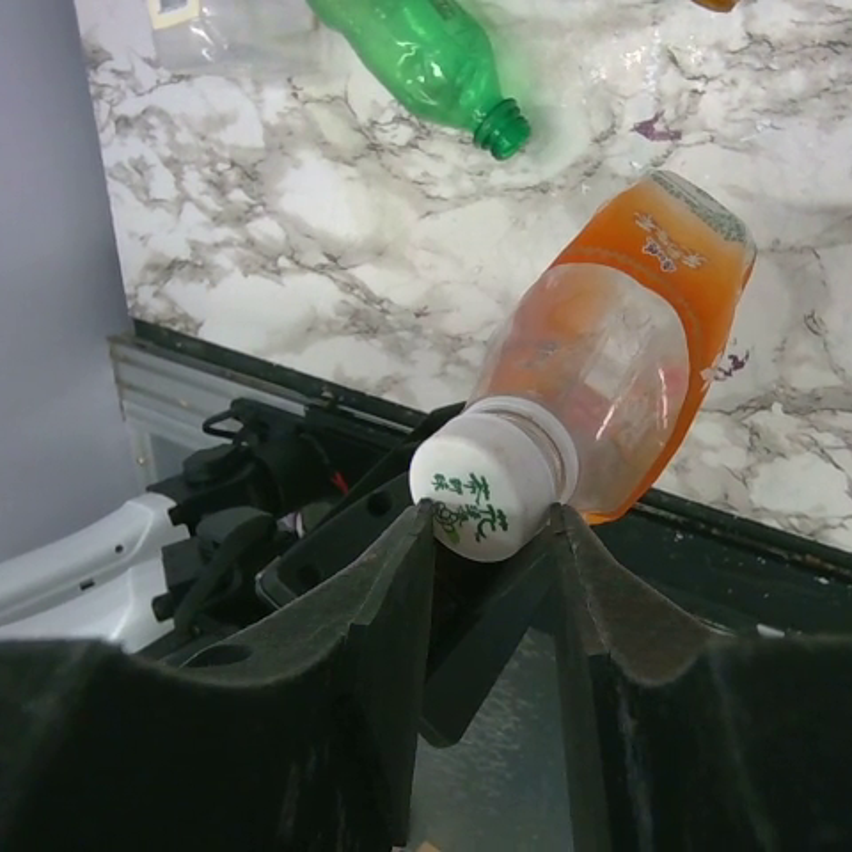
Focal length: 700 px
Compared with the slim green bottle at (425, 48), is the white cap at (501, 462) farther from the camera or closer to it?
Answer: Closer
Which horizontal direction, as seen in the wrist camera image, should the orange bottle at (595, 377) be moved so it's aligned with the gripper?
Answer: Left
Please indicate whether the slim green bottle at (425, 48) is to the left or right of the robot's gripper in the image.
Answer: Left
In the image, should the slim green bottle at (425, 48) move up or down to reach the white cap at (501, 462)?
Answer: Down
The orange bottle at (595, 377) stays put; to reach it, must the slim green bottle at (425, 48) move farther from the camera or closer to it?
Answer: Closer
